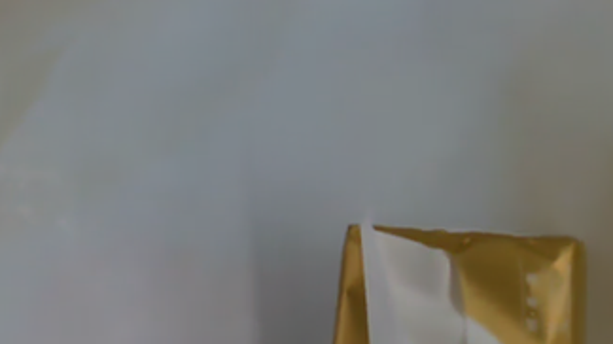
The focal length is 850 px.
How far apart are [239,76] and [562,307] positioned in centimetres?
18.9

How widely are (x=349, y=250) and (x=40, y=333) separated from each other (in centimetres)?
17.1

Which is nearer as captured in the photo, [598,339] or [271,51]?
[598,339]

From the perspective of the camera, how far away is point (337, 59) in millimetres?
388

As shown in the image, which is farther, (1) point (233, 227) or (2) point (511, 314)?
(1) point (233, 227)

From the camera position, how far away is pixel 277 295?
14.74 inches

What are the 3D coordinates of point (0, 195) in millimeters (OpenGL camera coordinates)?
(-144, -12, -426)

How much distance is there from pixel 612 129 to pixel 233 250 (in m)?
0.172

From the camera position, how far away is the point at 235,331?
377 mm

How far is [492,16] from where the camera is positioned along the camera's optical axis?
1.212 feet

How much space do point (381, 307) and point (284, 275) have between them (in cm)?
9.4

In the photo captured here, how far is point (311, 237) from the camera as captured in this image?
375mm

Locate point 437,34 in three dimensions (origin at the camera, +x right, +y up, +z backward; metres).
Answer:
(0.058, 0.061, -0.375)

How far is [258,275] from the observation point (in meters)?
0.379

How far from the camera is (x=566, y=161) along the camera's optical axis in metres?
0.347

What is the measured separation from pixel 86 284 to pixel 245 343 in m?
0.082

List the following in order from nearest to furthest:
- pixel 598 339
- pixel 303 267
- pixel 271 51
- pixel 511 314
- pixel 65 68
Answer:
pixel 511 314 < pixel 598 339 < pixel 303 267 < pixel 271 51 < pixel 65 68

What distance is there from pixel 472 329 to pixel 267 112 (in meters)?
0.153

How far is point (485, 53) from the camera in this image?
367mm

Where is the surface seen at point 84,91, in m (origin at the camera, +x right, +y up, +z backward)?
(-0.105, 0.038, -0.424)

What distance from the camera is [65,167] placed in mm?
419

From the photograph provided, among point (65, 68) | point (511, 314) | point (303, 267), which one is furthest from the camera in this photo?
point (65, 68)

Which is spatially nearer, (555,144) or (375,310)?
(375,310)
